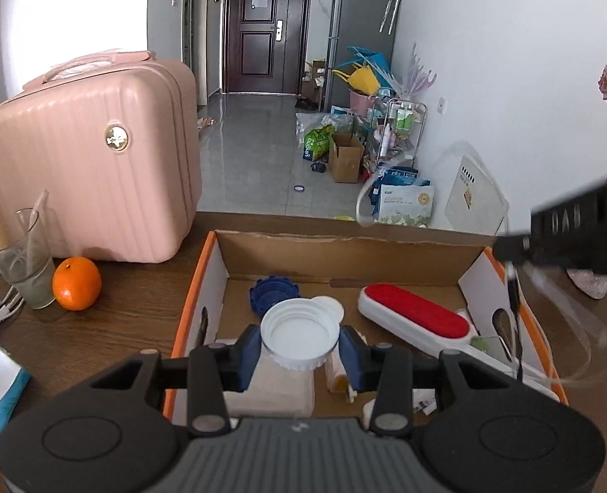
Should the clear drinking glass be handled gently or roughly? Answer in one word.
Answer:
Gently
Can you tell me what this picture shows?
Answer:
A black gripper with blue tips holds a white round cap above an open cardboard box of assorted items on a wooden table, with a pink suitcase and an orange nearby and a hallway behind.
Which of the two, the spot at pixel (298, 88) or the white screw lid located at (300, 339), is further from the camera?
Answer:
The spot at pixel (298, 88)
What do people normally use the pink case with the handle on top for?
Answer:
It is used to carry clothes and belongings when travelling.
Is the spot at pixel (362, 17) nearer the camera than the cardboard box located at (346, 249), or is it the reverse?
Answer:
The cardboard box located at (346, 249)
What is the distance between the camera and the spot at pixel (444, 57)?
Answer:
1.4 m
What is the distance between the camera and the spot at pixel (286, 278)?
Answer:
0.3 m
